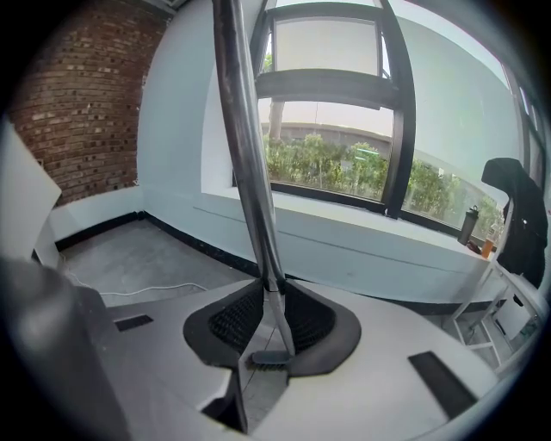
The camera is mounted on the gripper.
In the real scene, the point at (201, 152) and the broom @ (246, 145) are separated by 0.602 metres, point to point.
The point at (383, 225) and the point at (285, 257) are 0.410 metres apart.
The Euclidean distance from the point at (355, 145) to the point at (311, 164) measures 0.279 metres.
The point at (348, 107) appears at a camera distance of 0.545 metres.
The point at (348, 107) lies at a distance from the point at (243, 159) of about 0.864 metres.
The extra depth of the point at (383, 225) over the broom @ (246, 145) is 0.347 metres.
